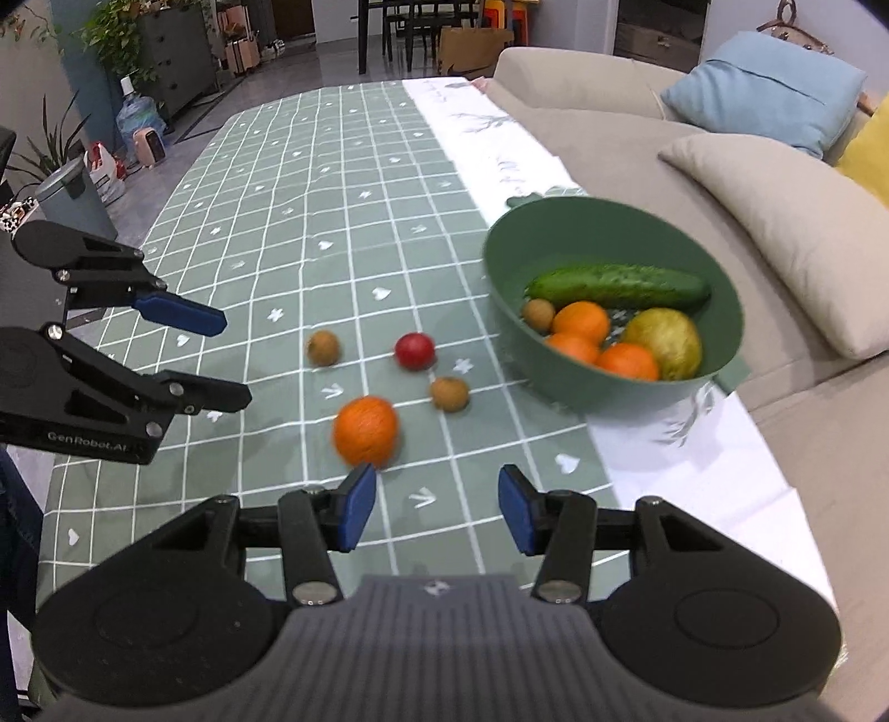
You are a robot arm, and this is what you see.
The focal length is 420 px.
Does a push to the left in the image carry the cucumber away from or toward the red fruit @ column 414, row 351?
Toward

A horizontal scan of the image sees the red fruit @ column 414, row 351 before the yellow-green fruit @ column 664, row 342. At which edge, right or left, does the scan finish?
Right

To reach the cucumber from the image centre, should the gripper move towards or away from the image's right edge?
Towards

